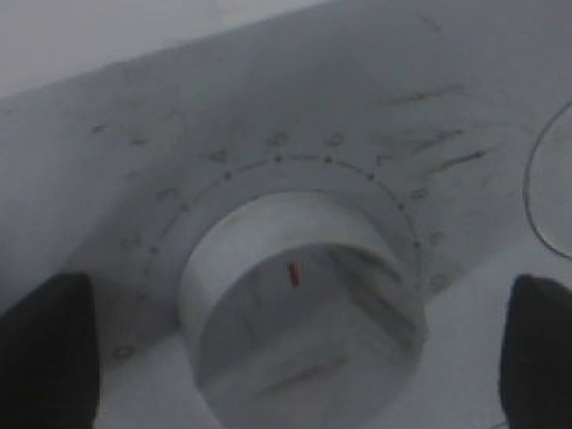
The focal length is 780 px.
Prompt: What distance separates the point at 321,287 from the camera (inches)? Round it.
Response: 5 inches

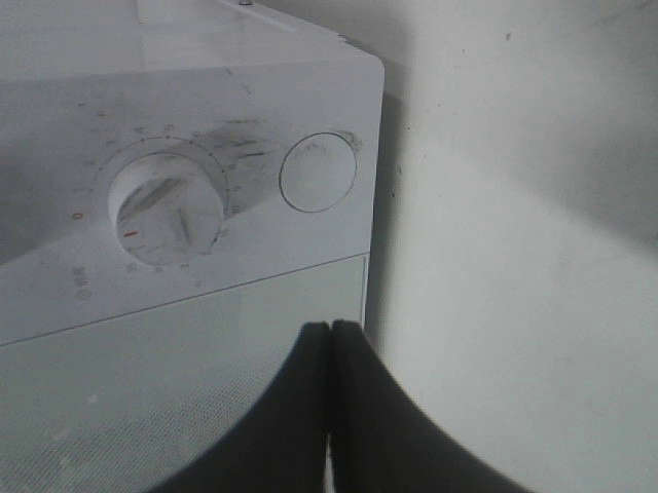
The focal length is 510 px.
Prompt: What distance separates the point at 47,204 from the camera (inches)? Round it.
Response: 7 inches

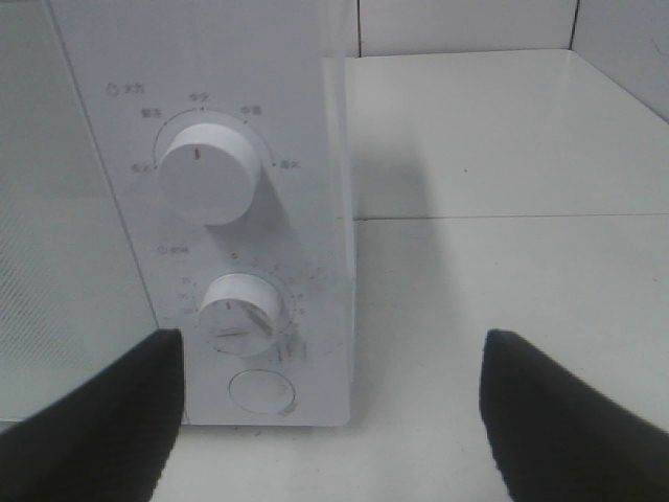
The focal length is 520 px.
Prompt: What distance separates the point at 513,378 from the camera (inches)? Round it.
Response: 4 inches

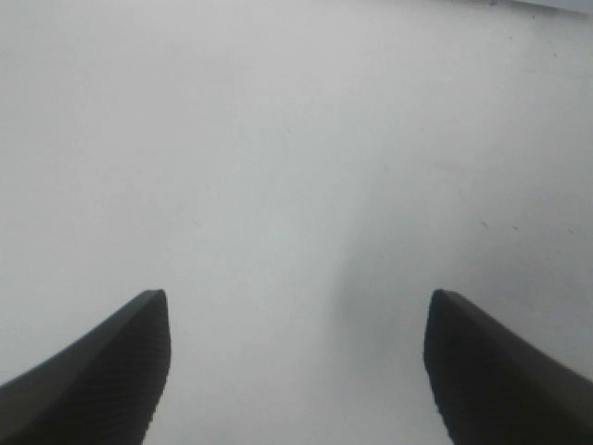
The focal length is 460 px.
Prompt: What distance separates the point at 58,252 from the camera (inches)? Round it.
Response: 11 inches

